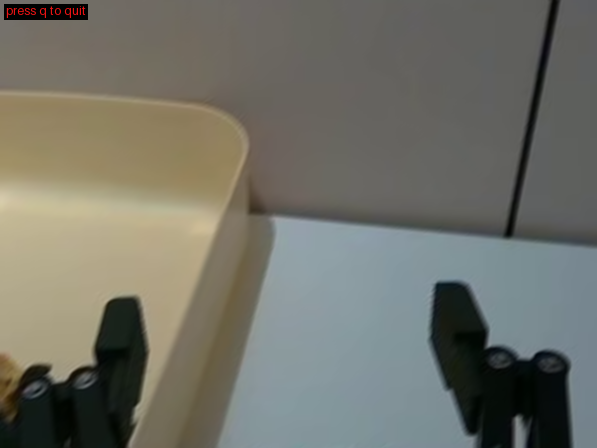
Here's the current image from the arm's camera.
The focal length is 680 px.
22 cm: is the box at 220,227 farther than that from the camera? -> Yes.
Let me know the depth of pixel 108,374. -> 14.5 cm.
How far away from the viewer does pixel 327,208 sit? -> 45.8 cm.
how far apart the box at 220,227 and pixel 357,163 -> 12.2 cm.
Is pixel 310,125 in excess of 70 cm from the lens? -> No.
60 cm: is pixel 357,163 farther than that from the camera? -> No.
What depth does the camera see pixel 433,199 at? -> 43.7 cm.
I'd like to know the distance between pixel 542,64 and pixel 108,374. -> 29.3 cm.
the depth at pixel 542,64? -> 35.6 cm.
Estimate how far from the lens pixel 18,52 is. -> 41.4 cm.
